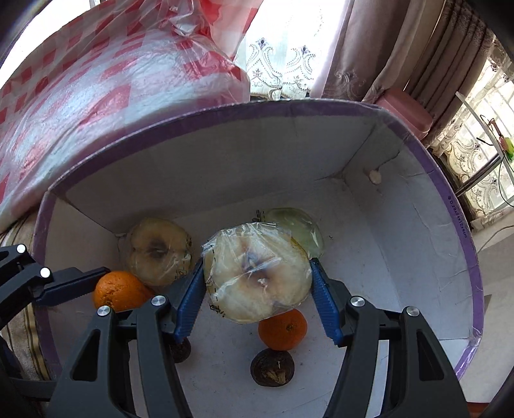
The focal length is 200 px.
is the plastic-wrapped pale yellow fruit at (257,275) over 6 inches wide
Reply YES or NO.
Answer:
NO
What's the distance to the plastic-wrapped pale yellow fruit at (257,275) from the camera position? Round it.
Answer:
approximately 4 inches
